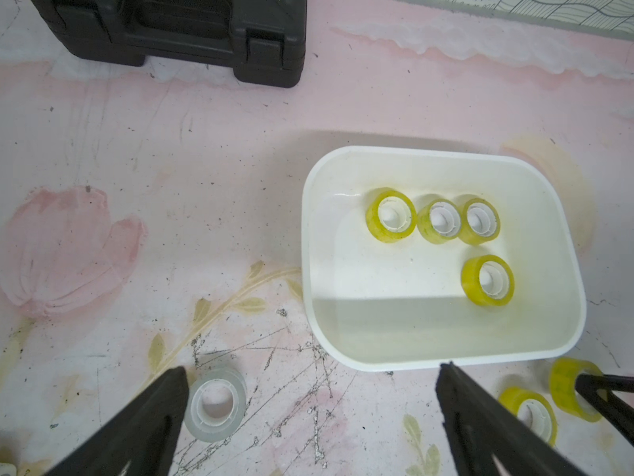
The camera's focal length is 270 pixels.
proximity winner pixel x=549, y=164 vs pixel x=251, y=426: pixel x=251, y=426
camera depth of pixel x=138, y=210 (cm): 24
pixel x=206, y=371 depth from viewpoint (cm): 23
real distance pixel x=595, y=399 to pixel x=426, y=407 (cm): 14
